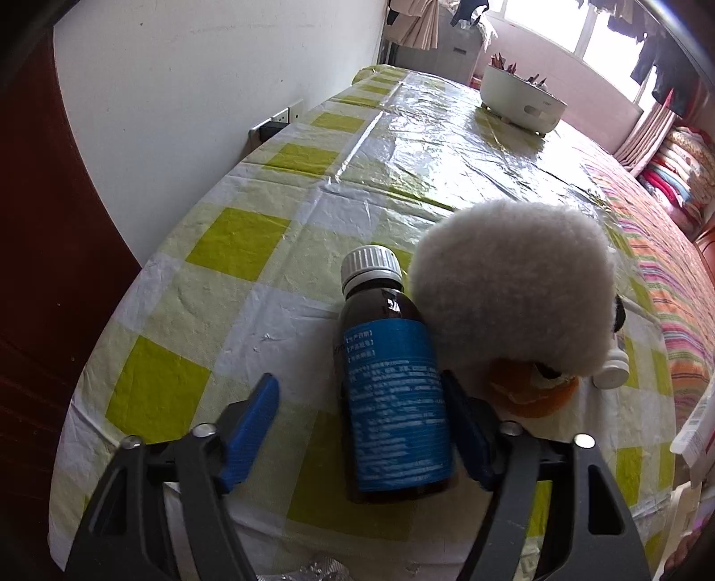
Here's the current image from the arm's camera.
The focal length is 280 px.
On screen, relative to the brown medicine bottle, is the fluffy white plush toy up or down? Up.
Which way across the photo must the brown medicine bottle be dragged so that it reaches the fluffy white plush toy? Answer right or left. Right.
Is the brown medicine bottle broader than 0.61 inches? Yes.
